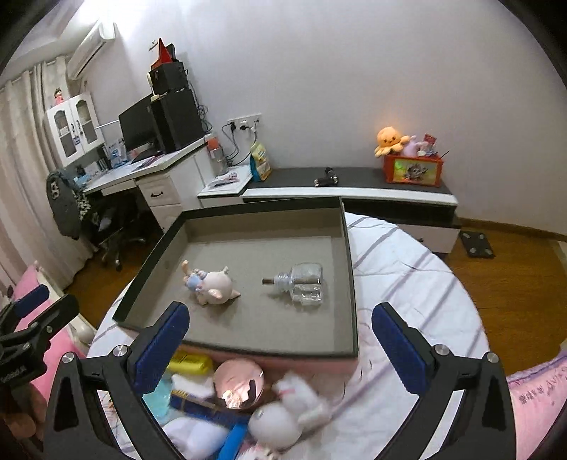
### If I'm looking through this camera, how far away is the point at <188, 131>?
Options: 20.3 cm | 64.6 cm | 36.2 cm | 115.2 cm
115.2 cm

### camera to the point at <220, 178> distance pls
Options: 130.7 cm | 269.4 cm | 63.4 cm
130.7 cm

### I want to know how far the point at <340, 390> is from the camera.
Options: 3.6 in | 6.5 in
6.5 in

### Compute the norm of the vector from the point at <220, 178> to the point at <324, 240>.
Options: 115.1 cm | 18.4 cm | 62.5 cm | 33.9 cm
115.1 cm

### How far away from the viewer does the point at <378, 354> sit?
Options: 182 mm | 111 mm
182 mm

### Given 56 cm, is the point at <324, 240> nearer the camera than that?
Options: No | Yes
Yes

